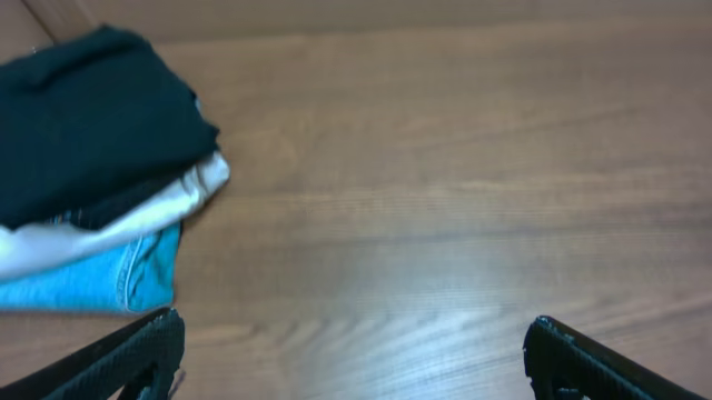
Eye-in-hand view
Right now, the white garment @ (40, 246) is 39 cm from the gripper tips.
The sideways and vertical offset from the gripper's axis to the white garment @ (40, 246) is 30 cm to the left and 12 cm down.
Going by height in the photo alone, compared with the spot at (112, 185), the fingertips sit lower.
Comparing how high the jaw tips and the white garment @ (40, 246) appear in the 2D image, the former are lower.
